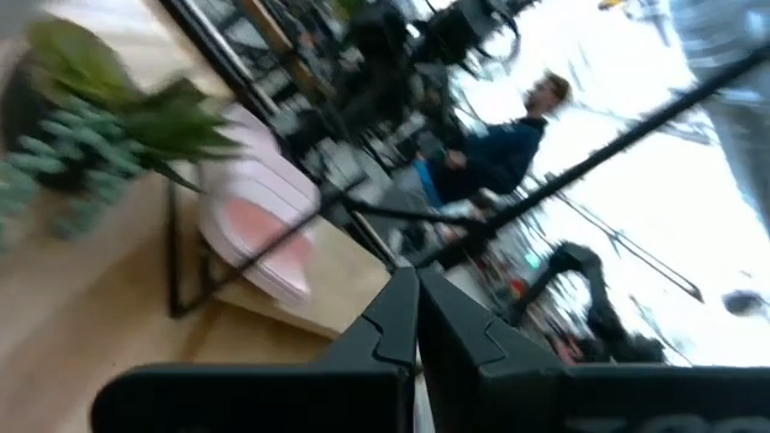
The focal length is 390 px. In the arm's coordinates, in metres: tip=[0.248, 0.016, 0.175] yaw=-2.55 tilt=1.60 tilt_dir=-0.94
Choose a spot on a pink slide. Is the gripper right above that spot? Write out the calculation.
Pink slide: at (260, 196)
Going straight down, the gripper lands: below the picture
Gap right in the picture ≈ -0.047 m
Gap up in the picture ≈ 0.206 m
Picture right, in the arm's axes = (cos(yaw), sin(yaw)) = (cos(-2.55), sin(-2.55)) = (-0.830, -0.558)
Picture up, in the arm's axes = (-sin(yaw), cos(yaw)) = (0.558, -0.830)
Move = gap right × picture right + gap up × picture up = -0.047 × (-0.830, -0.558) + 0.206 × (0.558, -0.830) = (0.154, -0.145) m
Goal = tip + move = (0.248, 0.016) + (0.154, -0.145) = (0.402, -0.129) m
Distance to move = √(0.154² + (-0.145)²) = 0.212 m
Lined up (within 0.02 m)? 0.212 ≥ 0.02, so no
